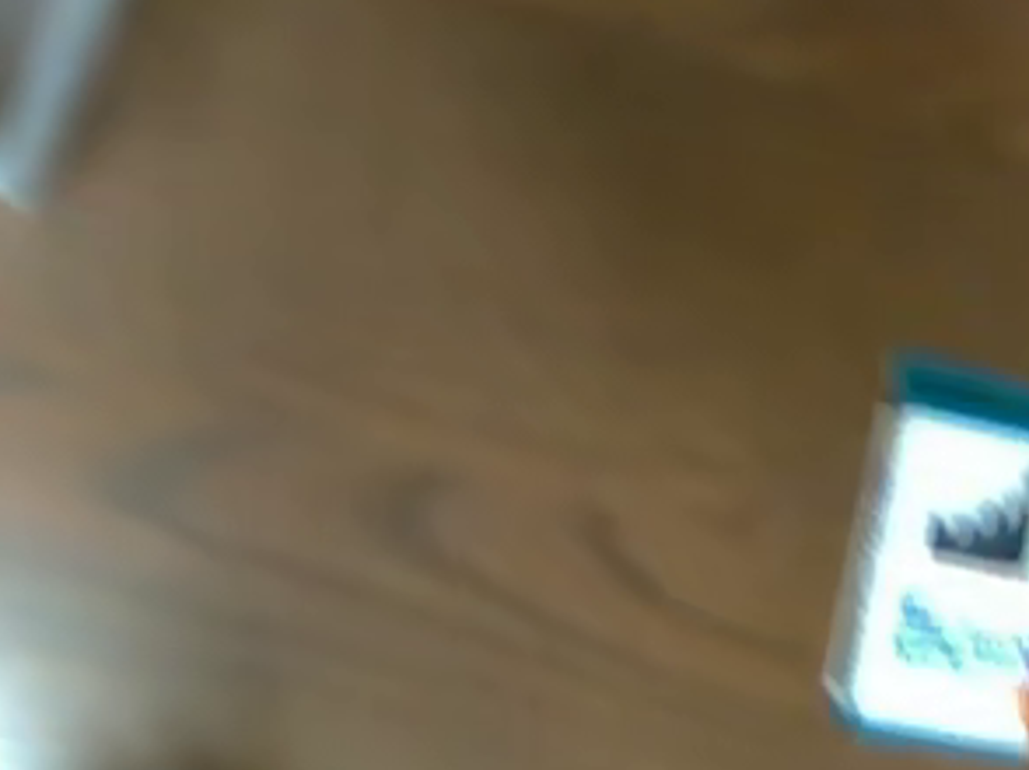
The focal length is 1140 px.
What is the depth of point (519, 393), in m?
0.429
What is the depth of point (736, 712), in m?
0.447
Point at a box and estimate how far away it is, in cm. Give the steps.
Location: (974, 477)
Edge pixels: (923, 740), (997, 380)
Size in the image = √((997 - 923)² + (740 - 380)²) = 368 px
Physical size ≈ 15.0 cm
Distance from the camera = focal length × physical size / size in the image = 1140 × 15.0 / 368 = 46.5 cm
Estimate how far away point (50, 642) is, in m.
0.399
